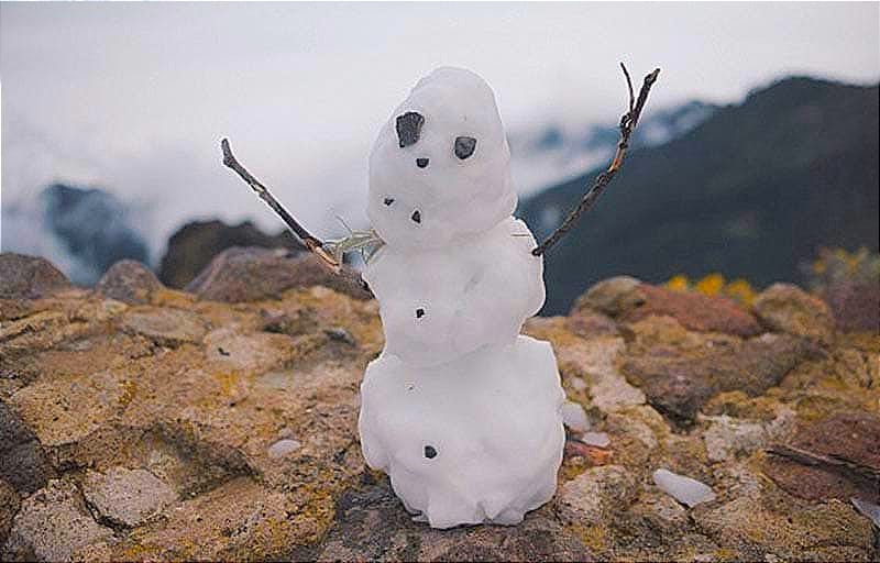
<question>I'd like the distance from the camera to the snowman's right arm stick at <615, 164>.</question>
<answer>Roughly 72.9 cm</answer>
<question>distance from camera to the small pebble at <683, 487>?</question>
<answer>Roughly 82.2 cm</answer>
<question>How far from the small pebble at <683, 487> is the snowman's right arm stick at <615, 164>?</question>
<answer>Roughly 22.5 cm</answer>
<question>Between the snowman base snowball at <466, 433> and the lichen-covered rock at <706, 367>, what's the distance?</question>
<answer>Roughly 31.9 cm</answer>
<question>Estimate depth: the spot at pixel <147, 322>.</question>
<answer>Roughly 100.2 cm</answer>
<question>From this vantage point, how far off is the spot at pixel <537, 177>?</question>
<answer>Roughly 133.7 cm</answer>
